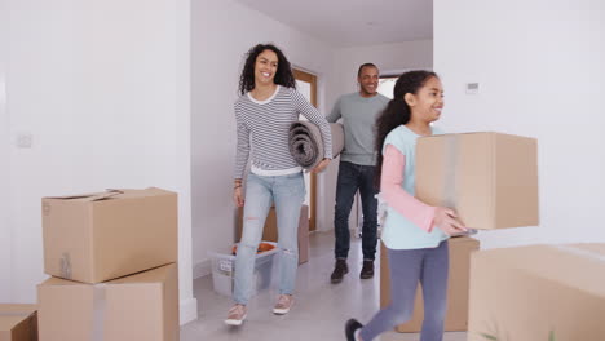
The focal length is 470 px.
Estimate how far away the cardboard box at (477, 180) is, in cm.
121.7
